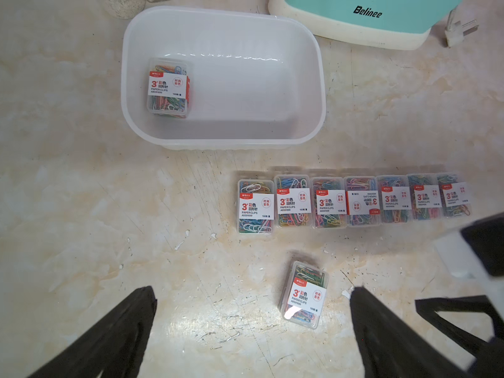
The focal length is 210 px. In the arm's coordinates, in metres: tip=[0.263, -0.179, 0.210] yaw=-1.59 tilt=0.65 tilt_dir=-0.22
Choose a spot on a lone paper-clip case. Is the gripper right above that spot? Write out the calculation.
Lone paper-clip case: at (305, 295)
Going straight down, the gripper lands at: (225, 247)
Gap right in the image ≈ 0.103 m
Gap up in the image ≈ -0.056 m
Image right, in the arm's axes = (cos(yaw), sin(yaw)) = (cos(-1.59), sin(-1.59)) = (-0.019, -1.000)
Image up, in the arm's axes = (-sin(yaw), cos(yaw)) = (1.000, -0.019)
Move = gap right · image right + gap up · image up = 0.103 · (-0.019, -1.000) + (-0.056) · (1.000, -0.019) = (-0.058, -0.102) m
New position = tip + move = (0.263, -0.179) + (-0.058, -0.102) = (0.205, -0.281) m
Distance to move = √((-0.058)² + (-0.102)²) = 0.117 m
Lined up (within 0.02 m)? 0.117 ≥ 0.02, so no
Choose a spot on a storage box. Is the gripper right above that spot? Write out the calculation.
Storage box: at (225, 144)
Going straight down, the gripper lands at: (225, 247)
Gap right in the image ≈ -0.005 m
Gap up in the image ≈ 0.116 m
Image right, in the arm's axes = (cos(yaw), sin(yaw)) = (cos(-1.59), sin(-1.59)) = (-0.019, -1.000)
Image up, in the arm's axes = (-sin(yaw), cos(yaw)) = (1.000, -0.019)
Move = gap right · image right + gap up · image up = -0.005 · (-0.019, -1.000) + 0.116 · (1.000, -0.019) = (0.116, 0.003) m
New position = tip + move = (0.263, -0.179) + (0.116, 0.003) = (0.379, -0.176) m
Distance to move = √(0.116² + 0.003²) = 0.116 m
Lined up (within 0.02 m)? 0.116 ≥ 0.02, so no
